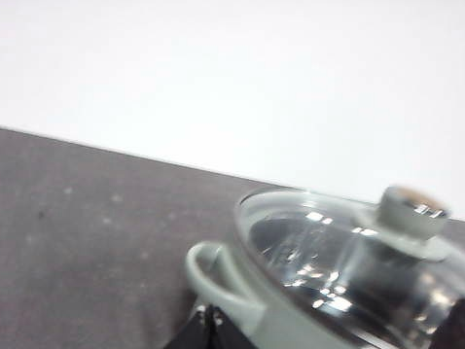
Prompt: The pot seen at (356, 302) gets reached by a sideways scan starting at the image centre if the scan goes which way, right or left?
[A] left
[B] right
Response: [B] right

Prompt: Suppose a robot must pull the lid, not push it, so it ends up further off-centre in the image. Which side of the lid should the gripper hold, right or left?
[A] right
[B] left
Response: [A] right

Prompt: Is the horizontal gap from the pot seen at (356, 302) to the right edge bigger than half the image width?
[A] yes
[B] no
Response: [B] no

